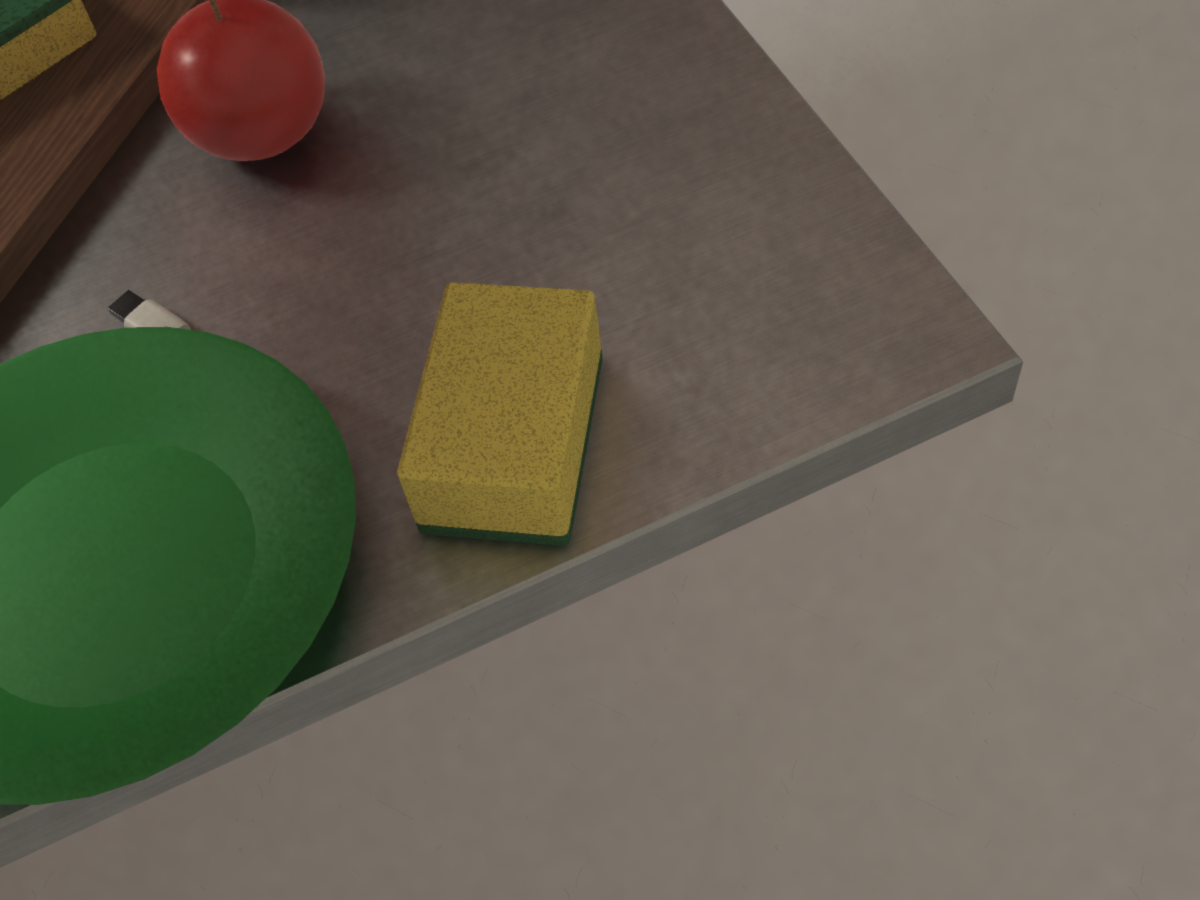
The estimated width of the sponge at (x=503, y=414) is 64 millimetres.
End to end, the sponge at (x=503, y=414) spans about 94 millimetres.
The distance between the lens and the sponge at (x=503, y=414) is 490 millimetres.
